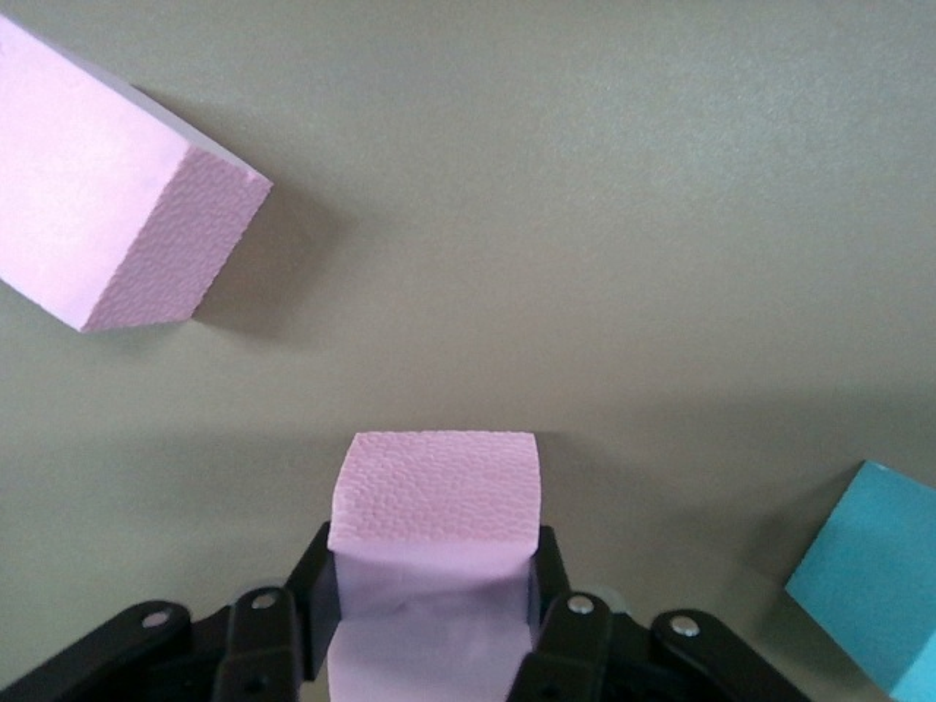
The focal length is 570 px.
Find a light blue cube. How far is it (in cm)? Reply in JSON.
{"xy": [878, 578], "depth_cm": 18.1}
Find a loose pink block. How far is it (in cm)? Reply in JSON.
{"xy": [110, 205], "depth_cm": 14.2}
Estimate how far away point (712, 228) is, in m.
0.196
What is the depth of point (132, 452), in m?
0.212
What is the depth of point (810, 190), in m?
0.194
